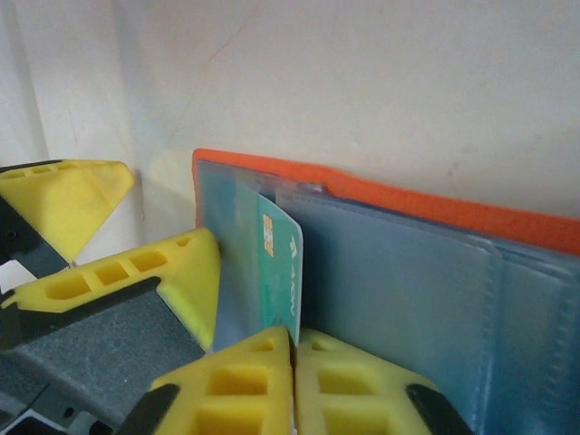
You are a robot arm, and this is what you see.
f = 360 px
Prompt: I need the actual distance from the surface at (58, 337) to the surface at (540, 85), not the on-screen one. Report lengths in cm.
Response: 11.1

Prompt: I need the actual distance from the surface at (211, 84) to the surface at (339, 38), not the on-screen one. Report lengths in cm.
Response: 6.0

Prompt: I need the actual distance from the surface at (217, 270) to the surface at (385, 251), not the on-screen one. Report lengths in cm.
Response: 7.5

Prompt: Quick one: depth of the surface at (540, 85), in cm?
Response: 5.4

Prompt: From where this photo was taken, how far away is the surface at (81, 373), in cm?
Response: 9.1

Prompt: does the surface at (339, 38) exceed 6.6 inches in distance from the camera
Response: No

